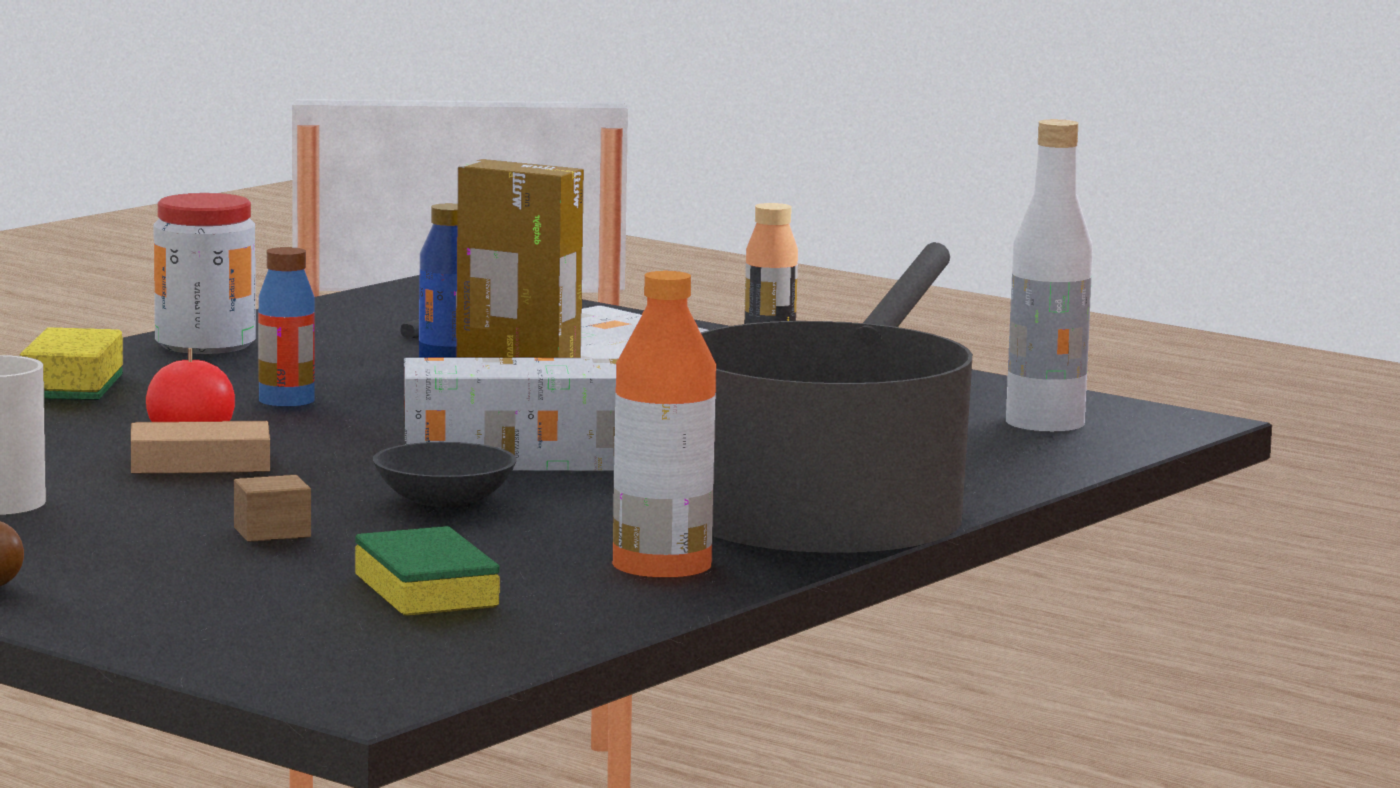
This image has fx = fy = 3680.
Depth reading at the block @ (272, 508)?
A. 8.0 feet B. 17.4 feet C. 37.9 feet
A.
What distance is the bottle @ (1051, 293) from the camera at?
A. 9.0 feet B. 18.2 feet
A.
Guess how far the surface at (1075, 538) is from the lens.
A. 29.8 feet B. 19.3 feet
B.
What depth does the camera see the surface at (739, 332) at?
A. 8.5 feet B. 14.2 feet C. 24.0 feet
A.
Report the depth value at the surface at (768, 380).
A. 7.9 feet B. 4.1 feet
A.
If I'm looking through this camera, how far away is the surface at (546, 347)?
A. 3.8 feet B. 14.7 feet C. 5.9 feet D. 9.3 feet
D.
Tell me the distance from the viewpoint to the surface at (862, 358).
A. 8.5 feet B. 16.6 feet C. 4.4 feet D. 32.3 feet
A.
the camera and the surface at (927, 537) less than 6.2 feet apart?
A. Yes B. No
B.
